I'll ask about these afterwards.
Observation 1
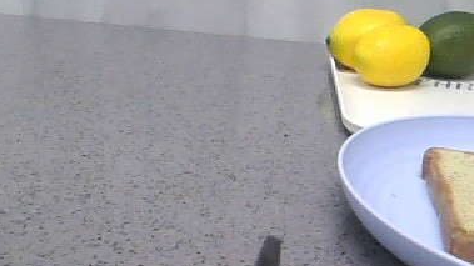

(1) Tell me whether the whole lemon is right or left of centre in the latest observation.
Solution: right
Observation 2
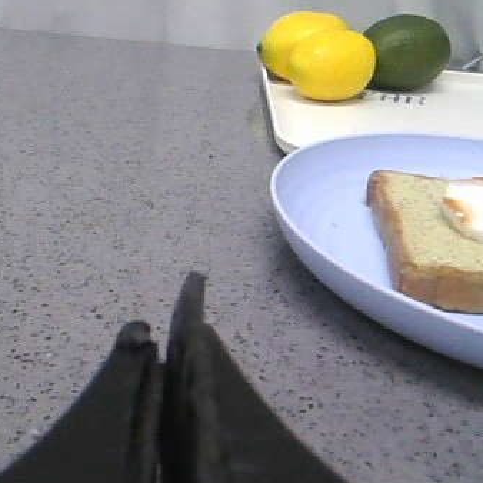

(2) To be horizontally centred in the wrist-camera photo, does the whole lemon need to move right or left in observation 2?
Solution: left
